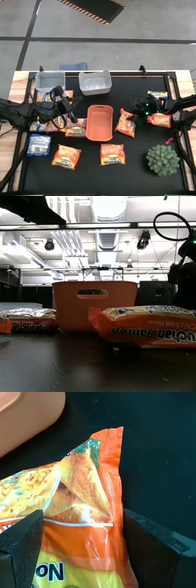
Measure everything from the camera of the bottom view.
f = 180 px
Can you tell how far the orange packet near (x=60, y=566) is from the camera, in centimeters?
9.2 centimeters, roughly.
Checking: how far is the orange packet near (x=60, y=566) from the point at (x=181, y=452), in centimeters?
10.9 centimeters
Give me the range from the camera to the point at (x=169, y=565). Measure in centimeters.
That's 7.1 centimeters.
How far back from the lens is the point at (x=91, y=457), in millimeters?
I'd estimate 107 millimeters.
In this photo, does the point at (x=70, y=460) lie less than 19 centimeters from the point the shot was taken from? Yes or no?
yes
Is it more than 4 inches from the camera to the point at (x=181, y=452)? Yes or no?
yes
